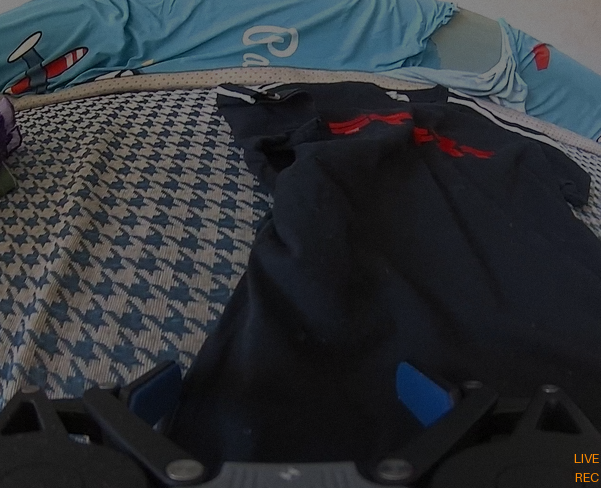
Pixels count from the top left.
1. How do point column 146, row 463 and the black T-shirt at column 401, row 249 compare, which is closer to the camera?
The nearer one is point column 146, row 463.
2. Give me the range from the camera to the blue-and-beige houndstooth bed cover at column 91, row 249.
Somewhere near 8.4 inches.
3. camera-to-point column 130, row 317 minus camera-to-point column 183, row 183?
Estimated -3.9 inches.
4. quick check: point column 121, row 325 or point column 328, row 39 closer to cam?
point column 121, row 325
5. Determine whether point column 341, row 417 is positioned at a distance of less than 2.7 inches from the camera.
No
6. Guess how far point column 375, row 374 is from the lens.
I'd estimate 6.4 inches.
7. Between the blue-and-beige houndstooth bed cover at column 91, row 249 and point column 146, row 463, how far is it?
It's about 7.7 inches.
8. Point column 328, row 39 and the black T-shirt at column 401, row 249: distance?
roughly 14.8 inches
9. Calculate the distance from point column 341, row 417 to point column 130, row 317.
I'd say 5.0 inches.
